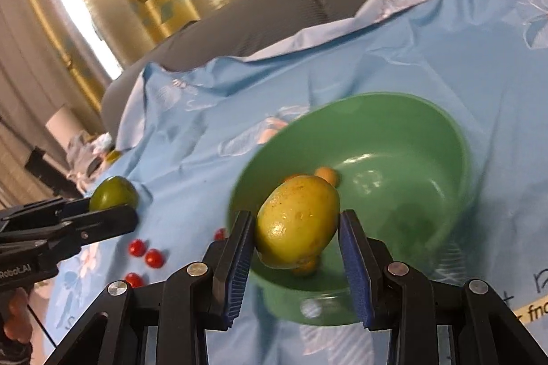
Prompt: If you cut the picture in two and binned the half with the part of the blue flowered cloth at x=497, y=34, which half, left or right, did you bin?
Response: right

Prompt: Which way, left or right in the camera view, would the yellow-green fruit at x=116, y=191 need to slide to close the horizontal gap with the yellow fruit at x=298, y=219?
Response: right

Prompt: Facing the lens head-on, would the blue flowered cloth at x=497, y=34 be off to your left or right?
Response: left

